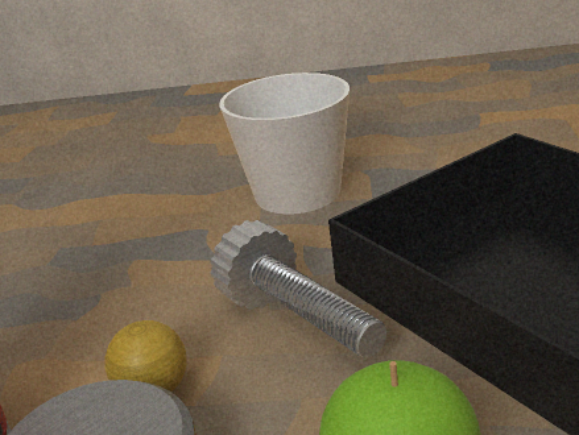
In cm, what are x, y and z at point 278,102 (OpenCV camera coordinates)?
(-0.8, -8.7, 55.8)

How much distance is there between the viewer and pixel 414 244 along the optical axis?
46.3 cm

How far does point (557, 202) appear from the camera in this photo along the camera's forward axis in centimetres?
48.2

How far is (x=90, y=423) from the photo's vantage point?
31.2 cm

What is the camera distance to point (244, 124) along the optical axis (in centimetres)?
48.7

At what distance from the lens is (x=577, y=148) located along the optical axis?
21.94 inches

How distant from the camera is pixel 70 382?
1.289ft

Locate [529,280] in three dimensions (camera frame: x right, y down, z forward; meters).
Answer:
(0.134, 0.035, 0.415)

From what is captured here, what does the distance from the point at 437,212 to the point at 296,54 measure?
1.216 feet

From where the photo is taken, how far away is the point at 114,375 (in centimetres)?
35.4

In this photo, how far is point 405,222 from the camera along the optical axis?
1.501 feet
